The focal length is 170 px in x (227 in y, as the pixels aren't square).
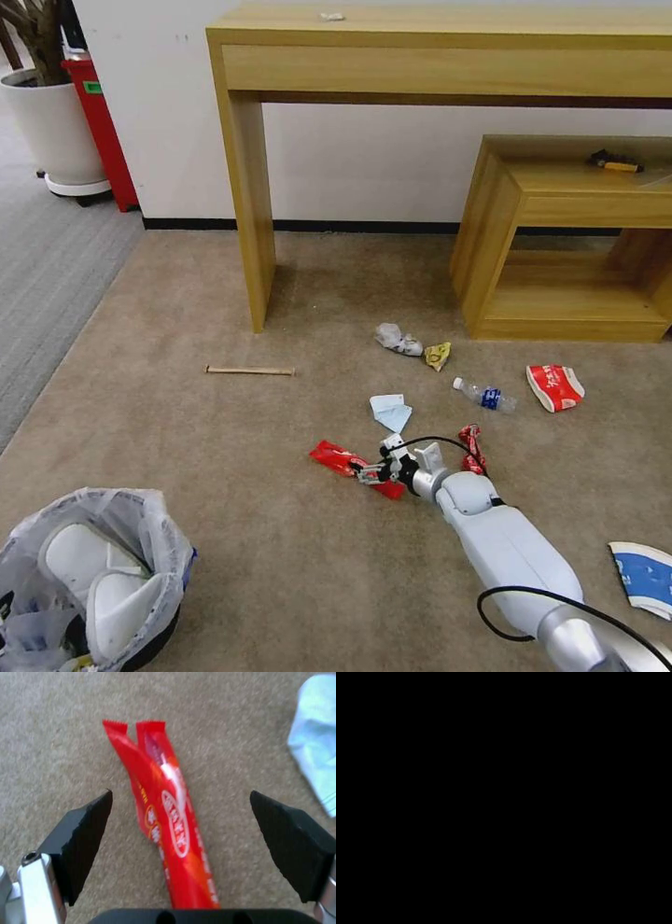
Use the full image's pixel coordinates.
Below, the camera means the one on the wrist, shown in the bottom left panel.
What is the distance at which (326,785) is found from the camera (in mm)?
148

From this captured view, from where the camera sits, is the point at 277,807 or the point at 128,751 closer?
the point at 277,807

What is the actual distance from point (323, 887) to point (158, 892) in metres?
0.102

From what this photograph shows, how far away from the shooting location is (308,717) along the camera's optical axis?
159 mm

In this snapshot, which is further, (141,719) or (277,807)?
(141,719)

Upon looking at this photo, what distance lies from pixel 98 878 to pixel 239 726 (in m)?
0.190

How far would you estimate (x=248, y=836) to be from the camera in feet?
0.474

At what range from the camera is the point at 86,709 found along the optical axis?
229 mm

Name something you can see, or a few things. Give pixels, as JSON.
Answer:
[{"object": "red wrapper", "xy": [168, 818]}]

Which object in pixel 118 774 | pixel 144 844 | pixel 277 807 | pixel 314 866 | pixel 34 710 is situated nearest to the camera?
pixel 314 866

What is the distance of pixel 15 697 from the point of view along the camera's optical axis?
0.255 metres

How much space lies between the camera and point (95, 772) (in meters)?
0.186

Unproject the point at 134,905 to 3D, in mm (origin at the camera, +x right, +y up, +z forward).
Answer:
(-26, -64, 132)

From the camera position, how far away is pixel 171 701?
0.219 m

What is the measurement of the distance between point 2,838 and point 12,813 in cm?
2.0

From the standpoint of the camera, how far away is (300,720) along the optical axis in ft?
0.533

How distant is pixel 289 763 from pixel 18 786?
11.59 inches

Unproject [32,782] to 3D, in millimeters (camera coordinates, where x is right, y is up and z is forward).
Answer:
(-154, 13, 189)
